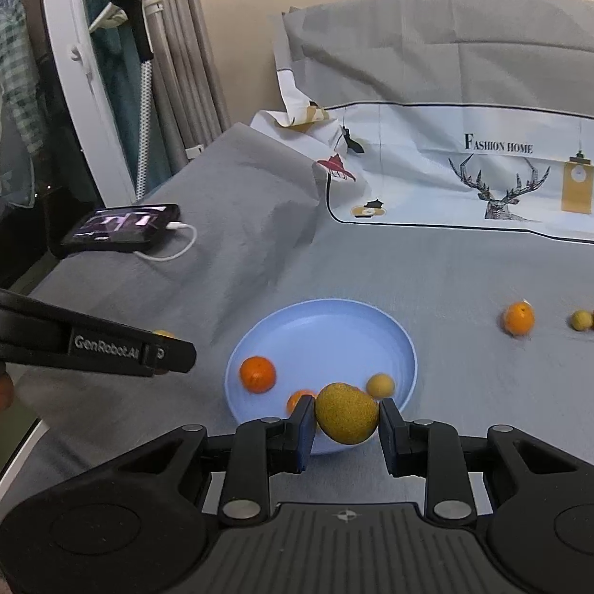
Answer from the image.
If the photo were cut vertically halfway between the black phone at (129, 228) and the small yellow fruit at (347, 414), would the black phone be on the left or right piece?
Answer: Left
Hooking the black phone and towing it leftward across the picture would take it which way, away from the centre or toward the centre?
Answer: Away from the centre
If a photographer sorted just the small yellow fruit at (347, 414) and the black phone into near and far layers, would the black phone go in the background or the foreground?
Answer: The background
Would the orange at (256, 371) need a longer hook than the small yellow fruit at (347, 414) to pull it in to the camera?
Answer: Yes
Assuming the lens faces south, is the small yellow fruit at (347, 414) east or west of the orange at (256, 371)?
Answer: West
